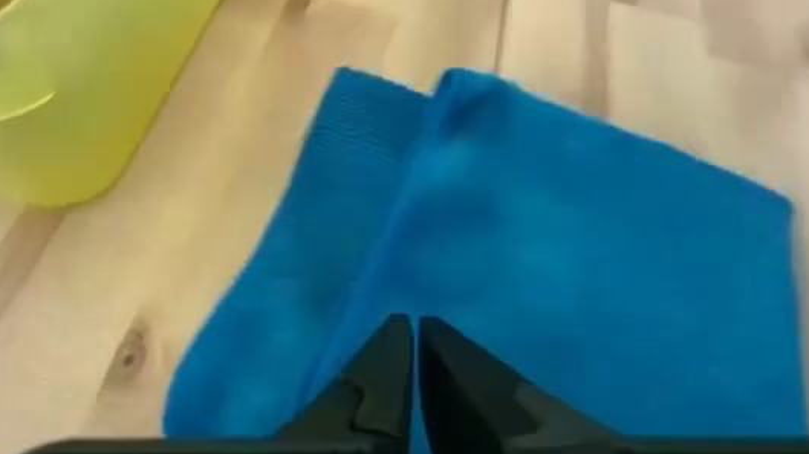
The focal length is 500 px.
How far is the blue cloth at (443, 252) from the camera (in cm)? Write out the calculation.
True size: about 15.9 cm
Edges: (255, 253), (790, 252)
Size in the image = sqrt((790 - 255)^2 + (253 - 252)^2) = 535 px
Depth = focal length * true size / size in the image = 500 * 15.9 / 535 = 14.9 cm
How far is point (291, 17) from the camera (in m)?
0.189
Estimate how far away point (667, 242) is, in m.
0.147
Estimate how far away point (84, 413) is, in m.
0.118
